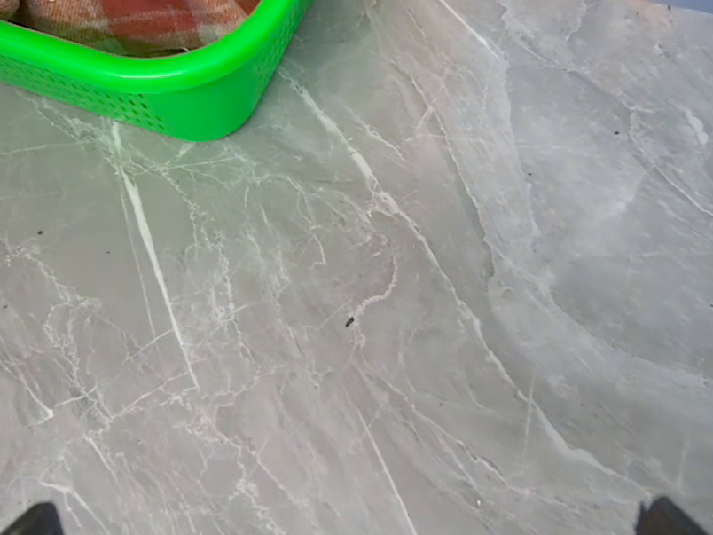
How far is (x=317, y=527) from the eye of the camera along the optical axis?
27.4 cm

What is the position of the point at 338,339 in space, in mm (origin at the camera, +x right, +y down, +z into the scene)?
(-9, 32, 307)

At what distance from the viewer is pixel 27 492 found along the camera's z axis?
0.281m

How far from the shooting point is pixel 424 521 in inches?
10.81

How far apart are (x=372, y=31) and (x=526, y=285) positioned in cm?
19.2

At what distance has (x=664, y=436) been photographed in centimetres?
28.7

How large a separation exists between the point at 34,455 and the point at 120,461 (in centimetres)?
4.1

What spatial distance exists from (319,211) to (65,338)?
145mm

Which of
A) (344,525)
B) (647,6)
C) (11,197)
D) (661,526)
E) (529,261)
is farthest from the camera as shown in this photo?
(647,6)

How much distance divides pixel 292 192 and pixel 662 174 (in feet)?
0.703

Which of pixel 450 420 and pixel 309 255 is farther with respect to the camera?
pixel 309 255

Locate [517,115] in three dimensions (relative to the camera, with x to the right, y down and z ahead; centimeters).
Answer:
(9.9, -8.9, 36.2)

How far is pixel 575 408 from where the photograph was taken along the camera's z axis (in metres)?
0.292

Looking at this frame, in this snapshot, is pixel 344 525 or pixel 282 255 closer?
pixel 344 525

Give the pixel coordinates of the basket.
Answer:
(164, 90)

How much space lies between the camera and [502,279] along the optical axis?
1.046 feet

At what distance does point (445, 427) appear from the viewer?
0.290 meters

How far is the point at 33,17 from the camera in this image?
0.331 m
